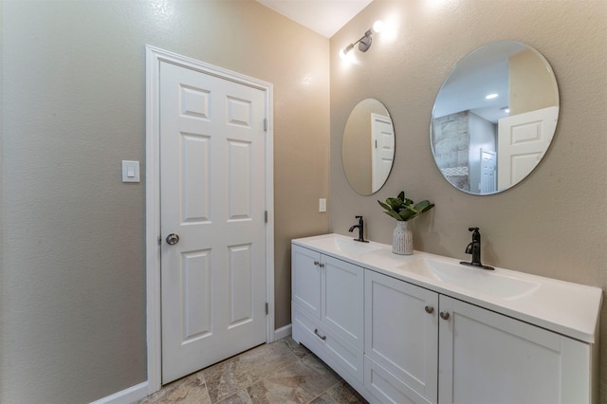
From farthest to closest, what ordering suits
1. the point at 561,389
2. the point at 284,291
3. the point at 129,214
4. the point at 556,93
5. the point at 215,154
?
the point at 284,291 > the point at 215,154 > the point at 129,214 > the point at 556,93 > the point at 561,389

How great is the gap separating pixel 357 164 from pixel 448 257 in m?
0.99

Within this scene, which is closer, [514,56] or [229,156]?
[514,56]

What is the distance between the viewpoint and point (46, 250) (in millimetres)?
1188

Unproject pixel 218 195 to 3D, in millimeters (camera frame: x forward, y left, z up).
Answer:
(1672, 612, 44)

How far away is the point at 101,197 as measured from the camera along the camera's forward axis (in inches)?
51.5

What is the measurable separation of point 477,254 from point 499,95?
0.84 m

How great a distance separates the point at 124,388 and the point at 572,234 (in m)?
2.45

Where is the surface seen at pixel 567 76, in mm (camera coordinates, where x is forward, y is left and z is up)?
(1010, -1150, 547)

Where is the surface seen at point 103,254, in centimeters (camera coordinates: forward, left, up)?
(131, 113, -30)

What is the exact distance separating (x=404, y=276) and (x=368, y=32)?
5.93 feet

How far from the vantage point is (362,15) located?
1.91 metres

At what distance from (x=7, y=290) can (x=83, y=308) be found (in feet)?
1.03

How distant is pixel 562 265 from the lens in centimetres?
103

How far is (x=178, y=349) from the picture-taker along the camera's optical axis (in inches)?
60.2

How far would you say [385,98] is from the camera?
177cm

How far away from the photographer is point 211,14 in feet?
5.35

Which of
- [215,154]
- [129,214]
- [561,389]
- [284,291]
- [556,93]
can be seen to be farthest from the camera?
[284,291]

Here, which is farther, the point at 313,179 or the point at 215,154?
the point at 313,179

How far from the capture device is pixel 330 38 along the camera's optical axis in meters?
2.25

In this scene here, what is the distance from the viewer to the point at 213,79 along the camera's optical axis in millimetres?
1647

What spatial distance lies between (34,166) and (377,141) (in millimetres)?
2073

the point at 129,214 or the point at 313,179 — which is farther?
the point at 313,179
